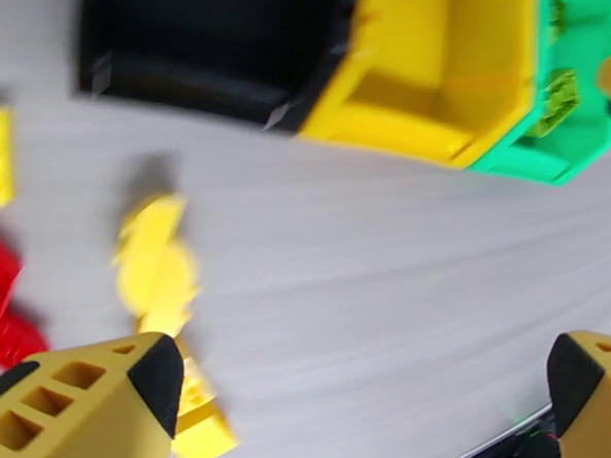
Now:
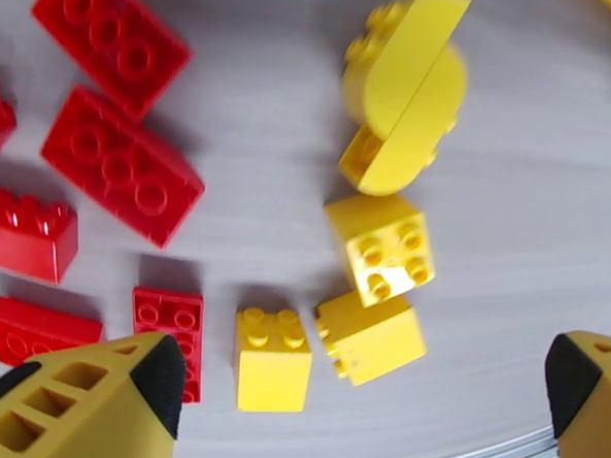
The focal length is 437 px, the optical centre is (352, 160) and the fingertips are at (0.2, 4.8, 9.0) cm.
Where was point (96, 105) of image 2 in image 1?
out of view
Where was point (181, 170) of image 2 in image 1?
[35, 343]
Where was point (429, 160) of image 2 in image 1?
[182, 321]
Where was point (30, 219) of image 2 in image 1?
out of view
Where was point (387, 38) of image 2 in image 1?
[129, 246]
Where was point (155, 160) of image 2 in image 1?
[21, 334]
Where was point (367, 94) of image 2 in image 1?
[125, 284]
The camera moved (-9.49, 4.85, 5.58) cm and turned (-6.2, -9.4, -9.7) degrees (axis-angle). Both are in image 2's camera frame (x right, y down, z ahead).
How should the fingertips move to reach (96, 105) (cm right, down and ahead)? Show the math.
In image 1: out of view, so can't triangulate
Depth: about 13.1 cm
Right of the camera: about -9.0 cm
Down from the camera: about -1.9 cm
From the fingertips = (right, down, depth) - fingertips = (-9.0, -1.9, 13.1) - (0.2, 4.8, 9.0) = (-9.2, -6.7, 4.1) cm
Between the fingers? no
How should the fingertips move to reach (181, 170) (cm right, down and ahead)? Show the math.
In image 1: (35, 343)
Lens distortion: too large to triangulate
Depth: about 15.0 cm
Right of the camera: about -6.2 cm
Down from the camera: about 0.4 cm
From the fingertips = (right, down, depth) - fingertips = (-6.2, 0.4, 15.0) - (0.2, 4.8, 9.0) = (-6.4, -4.4, 6.0) cm
Between the fingers? no
